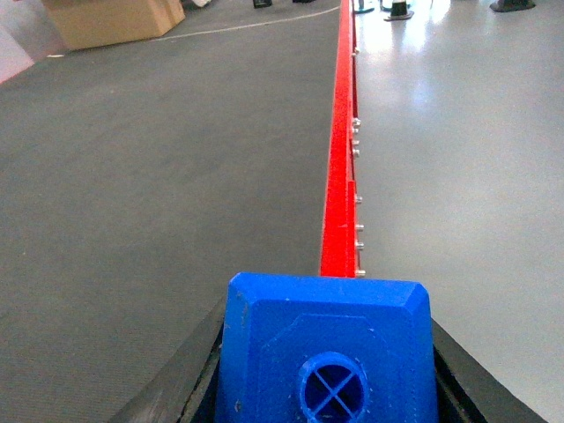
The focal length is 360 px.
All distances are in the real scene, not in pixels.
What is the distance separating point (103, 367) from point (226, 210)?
0.247 m

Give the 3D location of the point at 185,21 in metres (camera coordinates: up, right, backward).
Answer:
(0.883, -0.466, -1.570)

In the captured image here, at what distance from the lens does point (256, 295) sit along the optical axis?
2.78 inches

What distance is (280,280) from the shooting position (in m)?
0.076

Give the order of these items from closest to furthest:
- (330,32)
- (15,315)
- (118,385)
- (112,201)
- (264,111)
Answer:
(118,385) → (15,315) → (112,201) → (264,111) → (330,32)

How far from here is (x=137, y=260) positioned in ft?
1.527

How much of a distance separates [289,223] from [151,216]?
218 millimetres

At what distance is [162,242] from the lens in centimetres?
48.3

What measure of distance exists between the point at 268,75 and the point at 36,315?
72.2cm

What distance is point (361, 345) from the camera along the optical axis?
0.067 metres

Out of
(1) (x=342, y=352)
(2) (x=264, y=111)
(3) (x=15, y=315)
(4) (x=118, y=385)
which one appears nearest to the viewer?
(1) (x=342, y=352)

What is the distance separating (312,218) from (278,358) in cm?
40.4

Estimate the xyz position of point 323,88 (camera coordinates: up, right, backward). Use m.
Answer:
(0.289, 0.074, -0.781)

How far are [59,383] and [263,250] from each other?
0.251 m

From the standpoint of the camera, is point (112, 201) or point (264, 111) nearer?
point (112, 201)

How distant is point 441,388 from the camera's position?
0.076 metres

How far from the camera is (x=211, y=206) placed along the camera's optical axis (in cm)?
52.7

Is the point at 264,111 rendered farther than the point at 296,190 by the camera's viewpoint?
Yes

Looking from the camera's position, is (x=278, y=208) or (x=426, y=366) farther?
(x=278, y=208)

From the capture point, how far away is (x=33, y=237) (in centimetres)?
54.7

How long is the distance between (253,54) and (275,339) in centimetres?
111.1

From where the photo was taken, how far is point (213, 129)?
722 millimetres

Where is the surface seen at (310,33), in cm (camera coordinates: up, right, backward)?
(58.4, 6.3, -110.5)
